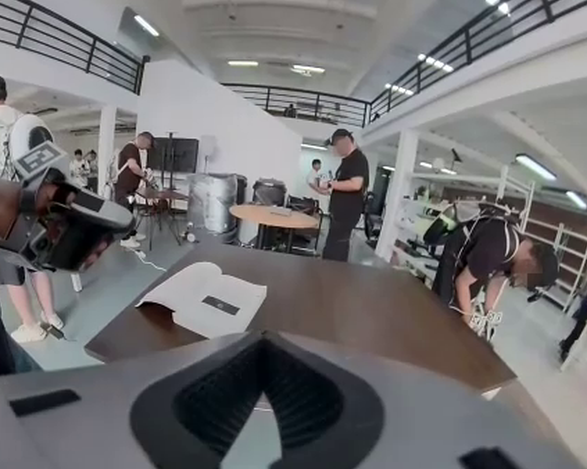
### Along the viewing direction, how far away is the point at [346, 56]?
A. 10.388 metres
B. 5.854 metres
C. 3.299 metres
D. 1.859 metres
B

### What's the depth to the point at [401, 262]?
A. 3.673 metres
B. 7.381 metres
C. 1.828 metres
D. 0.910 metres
A

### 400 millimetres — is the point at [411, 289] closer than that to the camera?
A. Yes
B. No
B

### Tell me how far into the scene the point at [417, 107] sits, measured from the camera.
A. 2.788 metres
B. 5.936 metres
A

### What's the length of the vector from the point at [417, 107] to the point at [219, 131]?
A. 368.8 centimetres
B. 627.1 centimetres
A

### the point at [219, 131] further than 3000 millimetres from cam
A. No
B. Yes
B

